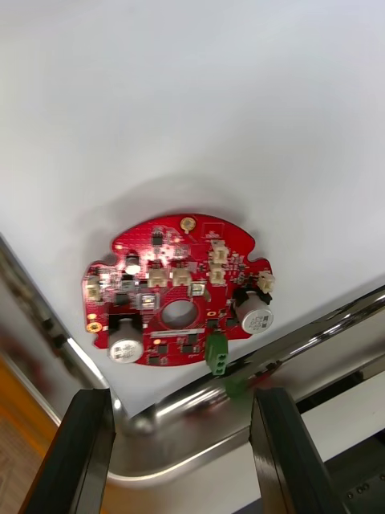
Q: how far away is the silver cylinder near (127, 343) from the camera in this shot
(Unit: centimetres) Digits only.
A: 14.1
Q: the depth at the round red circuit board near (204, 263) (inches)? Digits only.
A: 5.8
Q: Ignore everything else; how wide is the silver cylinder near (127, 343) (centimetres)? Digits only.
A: 1.5
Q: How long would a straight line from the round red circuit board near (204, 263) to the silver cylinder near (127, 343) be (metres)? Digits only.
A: 0.050
